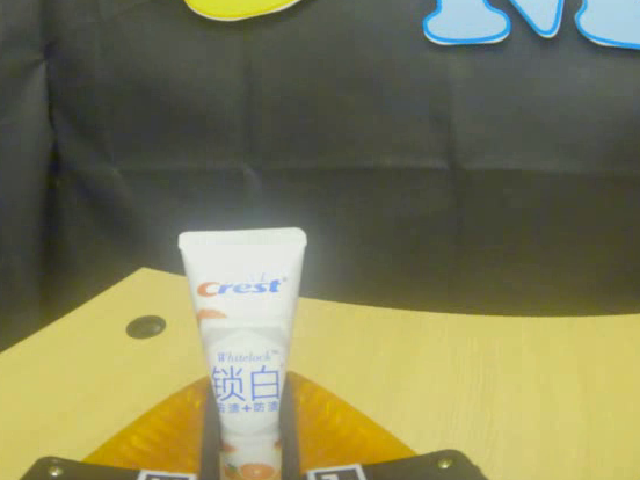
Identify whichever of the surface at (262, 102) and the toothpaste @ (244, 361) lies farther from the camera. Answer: surface at (262, 102)
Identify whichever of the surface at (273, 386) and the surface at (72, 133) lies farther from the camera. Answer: surface at (72, 133)
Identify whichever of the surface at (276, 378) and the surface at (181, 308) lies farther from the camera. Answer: surface at (181, 308)
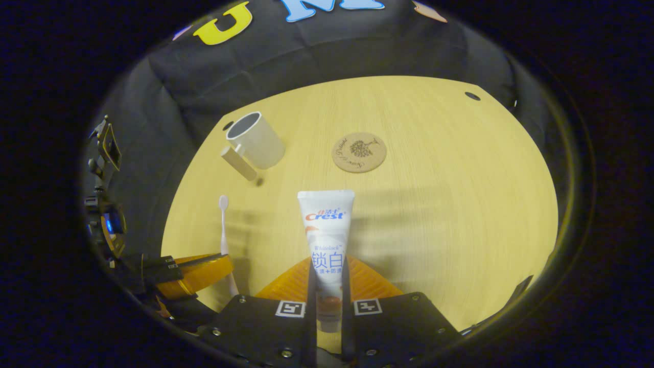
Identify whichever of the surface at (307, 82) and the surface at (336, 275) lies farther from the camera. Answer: surface at (307, 82)
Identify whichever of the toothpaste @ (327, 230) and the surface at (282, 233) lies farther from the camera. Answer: surface at (282, 233)
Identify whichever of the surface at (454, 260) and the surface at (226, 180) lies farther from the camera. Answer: surface at (226, 180)
